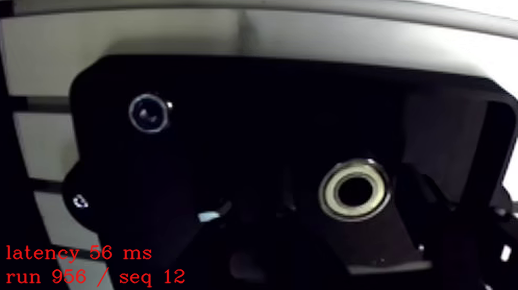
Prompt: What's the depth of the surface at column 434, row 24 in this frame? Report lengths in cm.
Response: 15.7 cm

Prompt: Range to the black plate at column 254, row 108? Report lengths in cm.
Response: 16.4 cm

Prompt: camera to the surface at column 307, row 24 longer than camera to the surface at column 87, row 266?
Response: no

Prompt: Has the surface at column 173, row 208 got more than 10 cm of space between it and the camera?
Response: yes

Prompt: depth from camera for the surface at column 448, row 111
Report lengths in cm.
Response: 16.5 cm

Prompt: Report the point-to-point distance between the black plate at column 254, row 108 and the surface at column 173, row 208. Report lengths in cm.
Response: 6.3 cm

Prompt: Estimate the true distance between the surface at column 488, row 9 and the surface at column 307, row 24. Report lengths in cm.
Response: 8.1 cm

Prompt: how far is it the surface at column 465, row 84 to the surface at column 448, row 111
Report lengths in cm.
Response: 1.5 cm

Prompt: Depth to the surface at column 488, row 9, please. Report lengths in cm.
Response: 14.7 cm

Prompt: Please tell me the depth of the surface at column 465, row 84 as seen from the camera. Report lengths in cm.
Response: 15.7 cm

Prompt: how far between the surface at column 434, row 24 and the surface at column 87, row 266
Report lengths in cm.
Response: 24.0 cm

